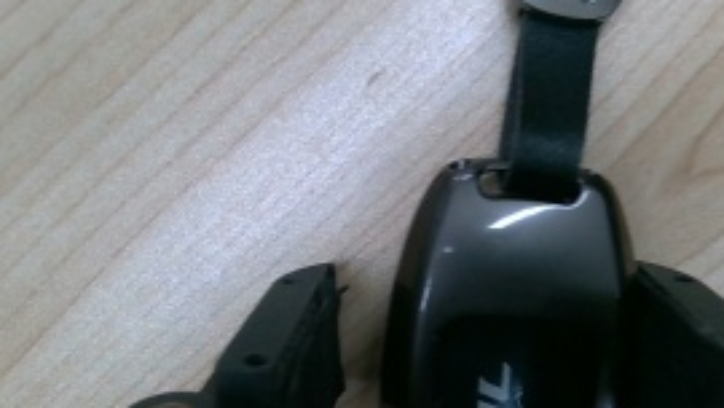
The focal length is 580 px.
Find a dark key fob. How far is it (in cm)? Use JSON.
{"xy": [502, 374], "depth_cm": 8.2}
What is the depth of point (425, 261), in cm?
8.2
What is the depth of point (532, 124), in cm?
8.3
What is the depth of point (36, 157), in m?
0.106
